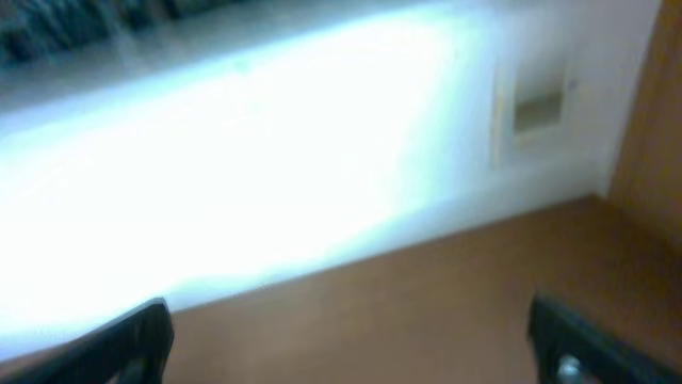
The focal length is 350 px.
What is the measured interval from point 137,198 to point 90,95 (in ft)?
0.523

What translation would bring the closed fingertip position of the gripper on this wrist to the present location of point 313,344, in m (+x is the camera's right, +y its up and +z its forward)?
(-0.034, -0.183, 0.396)

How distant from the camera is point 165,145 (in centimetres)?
45.8

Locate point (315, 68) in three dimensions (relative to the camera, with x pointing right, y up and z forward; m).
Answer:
(-0.028, 0.154, 0.436)

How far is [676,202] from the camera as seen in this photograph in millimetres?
518

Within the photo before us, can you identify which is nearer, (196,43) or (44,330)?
(196,43)

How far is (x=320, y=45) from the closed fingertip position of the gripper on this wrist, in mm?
386

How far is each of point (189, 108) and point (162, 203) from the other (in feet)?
0.542

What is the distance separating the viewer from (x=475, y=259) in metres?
0.545

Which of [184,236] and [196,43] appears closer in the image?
[196,43]

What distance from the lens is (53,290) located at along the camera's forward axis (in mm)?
576

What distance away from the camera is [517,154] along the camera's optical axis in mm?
576

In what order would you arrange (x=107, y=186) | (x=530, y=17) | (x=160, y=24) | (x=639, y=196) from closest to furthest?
(x=160, y=24) < (x=530, y=17) < (x=107, y=186) < (x=639, y=196)

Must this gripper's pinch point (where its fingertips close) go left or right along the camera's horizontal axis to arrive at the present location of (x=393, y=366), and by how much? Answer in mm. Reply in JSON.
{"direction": "right", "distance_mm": 73}

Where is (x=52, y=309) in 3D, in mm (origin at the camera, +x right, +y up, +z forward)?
(-503, -210, 604)

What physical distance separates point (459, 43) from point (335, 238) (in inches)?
14.36

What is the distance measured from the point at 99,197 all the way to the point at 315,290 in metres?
0.345

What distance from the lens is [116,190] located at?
48.4 cm

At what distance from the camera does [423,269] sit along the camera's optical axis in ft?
1.801

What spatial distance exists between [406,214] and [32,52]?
0.550 meters

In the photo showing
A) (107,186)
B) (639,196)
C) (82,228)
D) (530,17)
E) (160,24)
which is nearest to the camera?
(160,24)

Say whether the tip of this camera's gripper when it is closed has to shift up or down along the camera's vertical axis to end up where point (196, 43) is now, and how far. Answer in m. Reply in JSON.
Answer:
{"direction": "up", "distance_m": 0.202}

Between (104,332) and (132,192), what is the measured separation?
1.598 ft

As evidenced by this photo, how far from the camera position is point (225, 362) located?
494mm

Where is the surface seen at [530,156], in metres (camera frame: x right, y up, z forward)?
(0.326, 0.059, 0.583)

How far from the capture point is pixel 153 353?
3.36 inches
